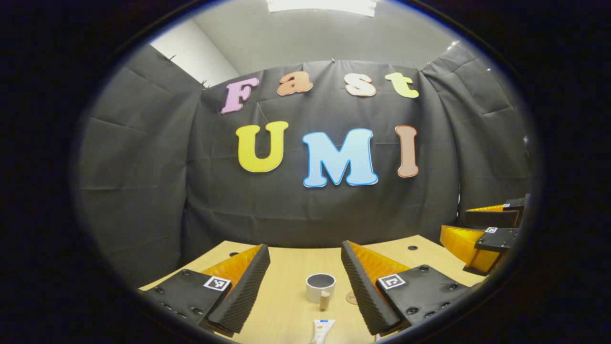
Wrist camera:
Operator: In this picture, how far from the camera is point 190,192 in cm?
Robot: 80.8
Operator: Can you tell if point 191,193 is more than 60 cm away from the camera? Reply YES or NO.
Robot: YES
Operator: Where along the depth axis is point 329,180, counting from the camera in cm?
Robot: 77.6
Operator: Checking: how far is point 187,200 from my camera right now in cm?
Robot: 80.2
Operator: how far between point 187,200 and point 304,170
Give it in cm.
Robot: 83.2
Operator: Q: distance between point 367,222 and point 329,180 in cm?
Robot: 35.1
Operator: How far are point 191,193 and point 190,192 from each other in cm?
Robot: 1.4
Operator: How far does the camera sit from point 304,170 in cm?
Robot: 78.4
